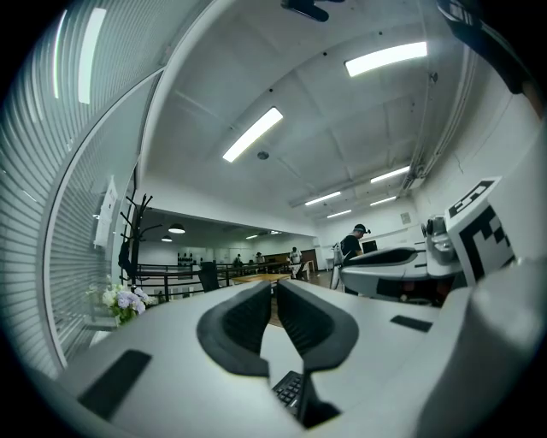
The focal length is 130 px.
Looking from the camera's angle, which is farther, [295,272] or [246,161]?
[295,272]

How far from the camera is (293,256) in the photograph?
5.225m

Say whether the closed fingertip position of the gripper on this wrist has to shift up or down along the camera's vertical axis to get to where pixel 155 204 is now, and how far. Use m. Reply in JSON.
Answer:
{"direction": "up", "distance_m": 0.310}

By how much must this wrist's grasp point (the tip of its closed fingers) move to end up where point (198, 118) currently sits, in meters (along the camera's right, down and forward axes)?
(-1.394, -1.886, 1.716)

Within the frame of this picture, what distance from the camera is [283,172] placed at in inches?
150.72

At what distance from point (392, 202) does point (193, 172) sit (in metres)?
7.871

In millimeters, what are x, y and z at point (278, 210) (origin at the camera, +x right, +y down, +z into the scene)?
(159, -299, 4885)

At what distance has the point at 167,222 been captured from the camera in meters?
4.409

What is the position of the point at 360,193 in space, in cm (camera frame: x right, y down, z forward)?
(390.9, -109.5, 517.5)

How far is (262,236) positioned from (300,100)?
5322mm

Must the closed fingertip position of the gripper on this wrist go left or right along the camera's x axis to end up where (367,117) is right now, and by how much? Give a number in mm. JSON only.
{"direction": "right", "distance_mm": 2057}

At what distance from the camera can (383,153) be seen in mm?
3029

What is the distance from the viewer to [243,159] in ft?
10.281

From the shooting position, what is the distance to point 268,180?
13.519ft

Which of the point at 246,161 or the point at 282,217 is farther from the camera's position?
the point at 282,217

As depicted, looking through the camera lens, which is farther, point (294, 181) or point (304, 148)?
point (294, 181)

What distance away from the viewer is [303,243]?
19.229 feet

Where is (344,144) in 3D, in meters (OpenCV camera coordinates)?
(1.829, -1.908, 2.826)

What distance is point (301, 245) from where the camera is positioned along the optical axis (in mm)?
5856

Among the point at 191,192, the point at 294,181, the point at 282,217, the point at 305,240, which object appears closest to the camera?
the point at 191,192

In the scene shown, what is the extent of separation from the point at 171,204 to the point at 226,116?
6.436 ft

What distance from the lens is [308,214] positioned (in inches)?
243.13

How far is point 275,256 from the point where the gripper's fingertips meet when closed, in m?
5.989

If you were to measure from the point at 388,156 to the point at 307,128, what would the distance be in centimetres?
305.1

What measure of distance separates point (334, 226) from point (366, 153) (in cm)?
361.1

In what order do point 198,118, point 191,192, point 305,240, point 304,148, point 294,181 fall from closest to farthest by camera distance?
1. point 198,118
2. point 191,192
3. point 304,148
4. point 294,181
5. point 305,240

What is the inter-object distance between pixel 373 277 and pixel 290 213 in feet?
17.881
